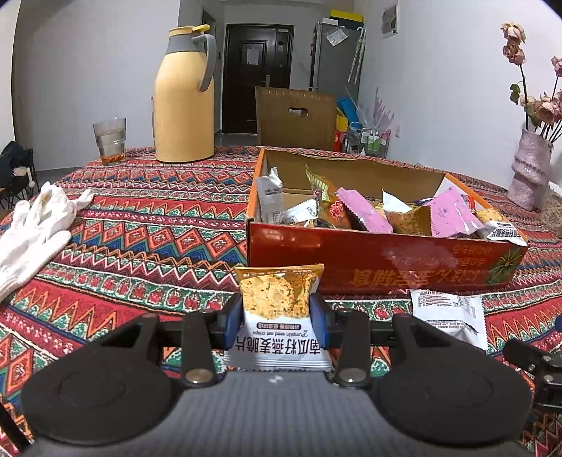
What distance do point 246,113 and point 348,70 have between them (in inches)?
92.87

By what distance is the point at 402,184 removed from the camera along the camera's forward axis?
397mm

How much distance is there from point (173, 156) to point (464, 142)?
50.13 inches

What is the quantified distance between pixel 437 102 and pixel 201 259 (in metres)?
1.588

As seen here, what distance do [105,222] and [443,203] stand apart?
425 mm

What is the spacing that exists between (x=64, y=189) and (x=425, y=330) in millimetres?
589

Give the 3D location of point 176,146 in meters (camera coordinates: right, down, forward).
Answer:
(-0.212, -0.187, 0.506)

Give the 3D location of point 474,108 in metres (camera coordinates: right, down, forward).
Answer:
(0.939, -0.598, 0.872)

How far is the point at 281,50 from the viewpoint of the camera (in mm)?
3759

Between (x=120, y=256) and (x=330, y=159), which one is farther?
(x=330, y=159)

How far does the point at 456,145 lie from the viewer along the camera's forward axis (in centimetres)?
106.0

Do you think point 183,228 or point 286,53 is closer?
point 183,228

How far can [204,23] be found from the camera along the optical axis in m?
2.603

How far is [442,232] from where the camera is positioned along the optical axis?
24.0 cm

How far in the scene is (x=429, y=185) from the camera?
0.395 metres

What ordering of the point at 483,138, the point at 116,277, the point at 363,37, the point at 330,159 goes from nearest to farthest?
the point at 116,277 < the point at 330,159 < the point at 483,138 < the point at 363,37

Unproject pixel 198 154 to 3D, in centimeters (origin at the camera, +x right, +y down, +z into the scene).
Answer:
(-17.0, -17.5, 53.5)

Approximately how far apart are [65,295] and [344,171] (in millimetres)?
398

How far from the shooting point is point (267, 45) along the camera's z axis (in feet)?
12.158

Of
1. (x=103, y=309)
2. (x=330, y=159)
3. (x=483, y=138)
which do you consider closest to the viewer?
(x=103, y=309)

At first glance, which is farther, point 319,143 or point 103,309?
point 319,143

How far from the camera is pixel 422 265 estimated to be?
20.6cm

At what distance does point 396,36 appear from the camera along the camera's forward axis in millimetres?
1521
